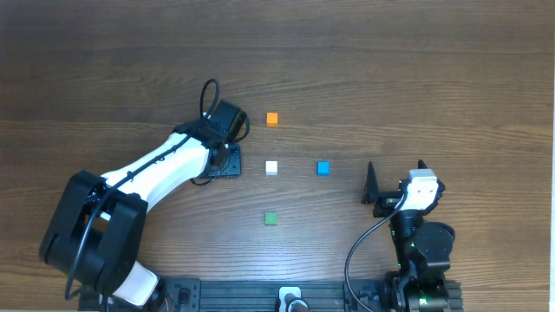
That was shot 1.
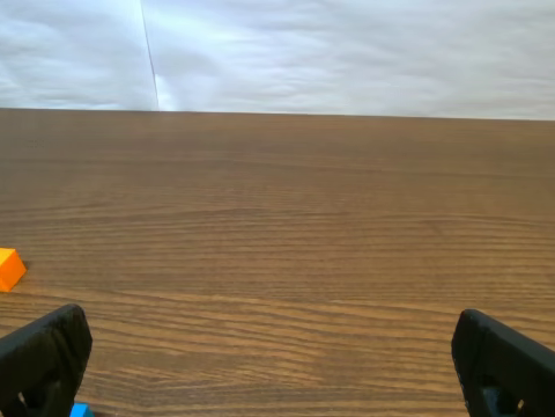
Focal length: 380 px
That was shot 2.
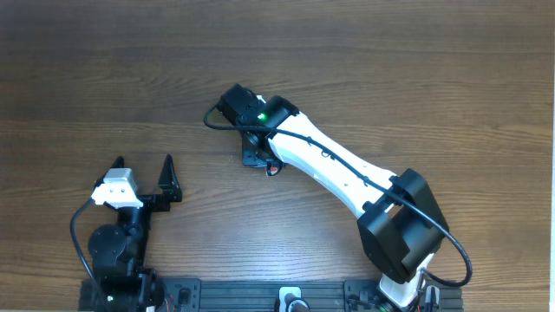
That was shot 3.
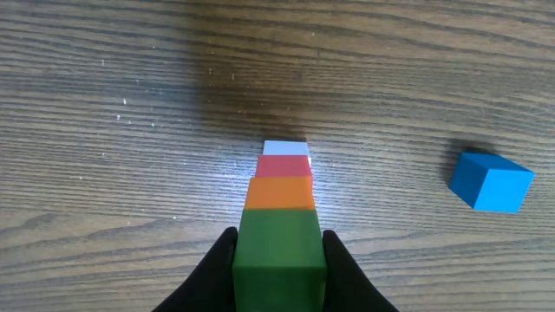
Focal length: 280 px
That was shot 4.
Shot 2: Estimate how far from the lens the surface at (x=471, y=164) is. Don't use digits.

Forty-nine centimetres

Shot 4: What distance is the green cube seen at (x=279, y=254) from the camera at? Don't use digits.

Eight centimetres

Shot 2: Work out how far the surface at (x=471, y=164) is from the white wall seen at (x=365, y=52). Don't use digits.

Twenty-two centimetres

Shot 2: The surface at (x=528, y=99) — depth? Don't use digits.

Fifty-nine centimetres

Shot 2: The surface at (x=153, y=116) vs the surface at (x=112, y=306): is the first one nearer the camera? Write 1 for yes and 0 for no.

0

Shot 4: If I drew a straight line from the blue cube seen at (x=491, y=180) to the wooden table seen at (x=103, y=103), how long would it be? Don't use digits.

Twenty-two centimetres

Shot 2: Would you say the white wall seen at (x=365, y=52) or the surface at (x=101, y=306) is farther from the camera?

The white wall seen at (x=365, y=52)

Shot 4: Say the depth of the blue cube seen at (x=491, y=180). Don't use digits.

Fifteen centimetres

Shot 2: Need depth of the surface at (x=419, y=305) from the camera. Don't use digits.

Thirty-one centimetres

